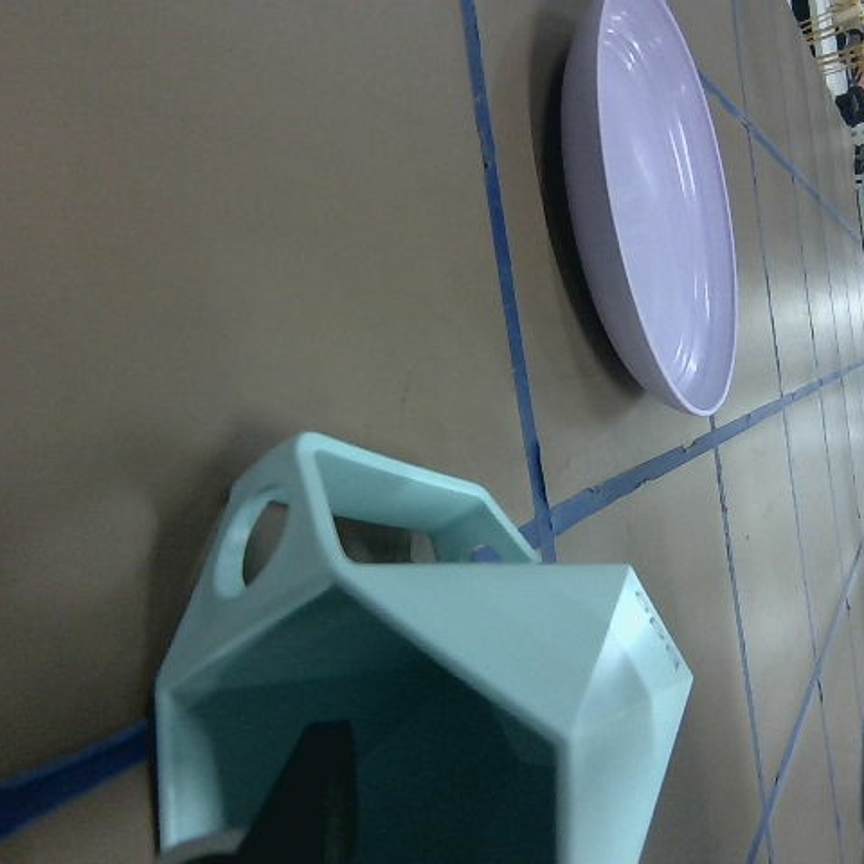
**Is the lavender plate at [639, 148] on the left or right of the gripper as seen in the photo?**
right

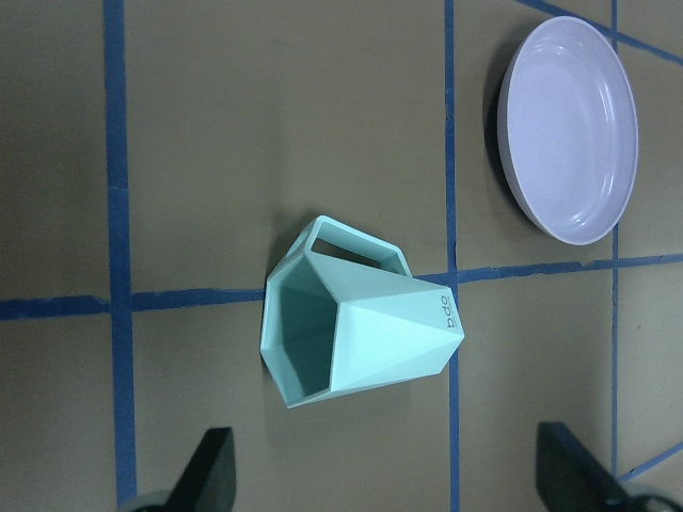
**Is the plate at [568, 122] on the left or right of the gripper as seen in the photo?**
right

